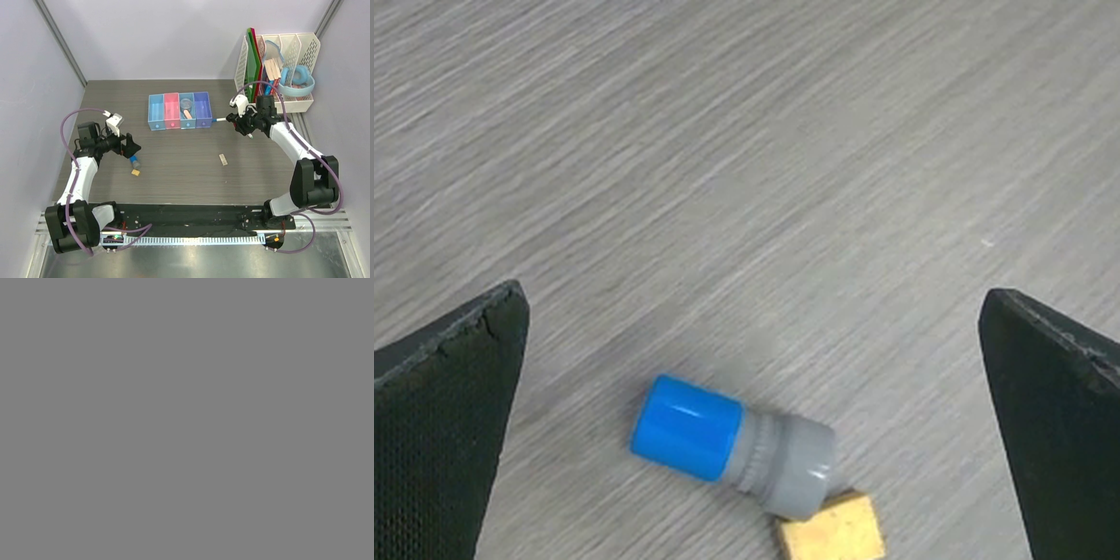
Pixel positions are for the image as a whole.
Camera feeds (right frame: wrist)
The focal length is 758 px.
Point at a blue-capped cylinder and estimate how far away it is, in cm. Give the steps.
Position in the image: (732, 441)
Opposite edges: (644, 408), (830, 482)
Size in pixels = √((830 − 644)² + (482 − 408)²) = 200 px
Physical size ≈ 6.4 cm
Distance from the camera = focal length × physical size ÷ size in pixels = 758 × 6.4 ÷ 200 = 24.3 cm
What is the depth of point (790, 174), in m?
0.293
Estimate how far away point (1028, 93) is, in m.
0.323
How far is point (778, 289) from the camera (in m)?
0.282
